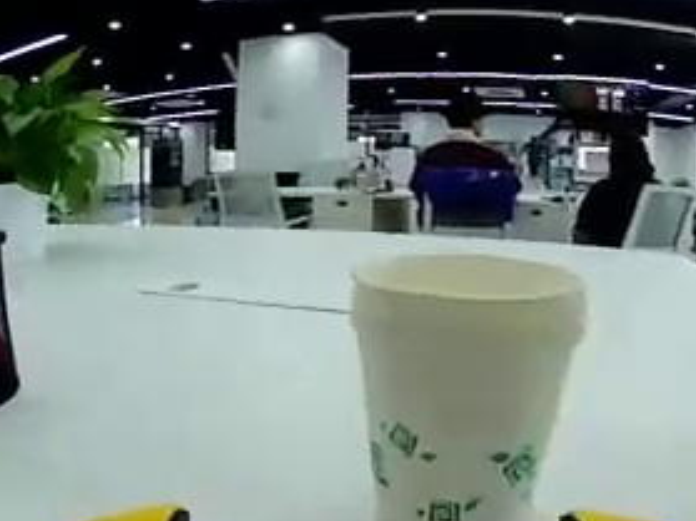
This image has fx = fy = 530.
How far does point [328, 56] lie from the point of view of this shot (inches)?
~193.8 in
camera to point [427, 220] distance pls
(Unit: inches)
~100.4 in
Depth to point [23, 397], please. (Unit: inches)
~10.6 in
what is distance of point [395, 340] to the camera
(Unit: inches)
~5.5 in
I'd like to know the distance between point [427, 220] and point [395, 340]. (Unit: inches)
~96.5 in
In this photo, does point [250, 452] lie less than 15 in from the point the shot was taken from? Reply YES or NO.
YES
